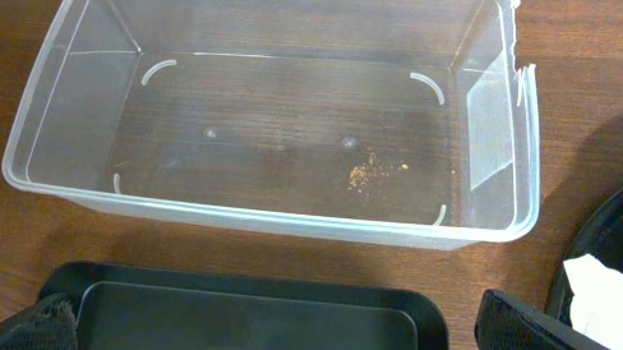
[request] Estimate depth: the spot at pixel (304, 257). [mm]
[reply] 316 mm
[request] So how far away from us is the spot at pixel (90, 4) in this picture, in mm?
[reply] 304 mm
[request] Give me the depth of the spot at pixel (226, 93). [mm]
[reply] 370 mm
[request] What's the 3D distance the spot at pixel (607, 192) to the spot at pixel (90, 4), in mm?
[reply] 420 mm
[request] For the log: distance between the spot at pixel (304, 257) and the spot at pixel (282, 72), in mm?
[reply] 167 mm
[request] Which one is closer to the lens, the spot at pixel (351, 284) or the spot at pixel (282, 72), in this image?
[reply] the spot at pixel (351, 284)
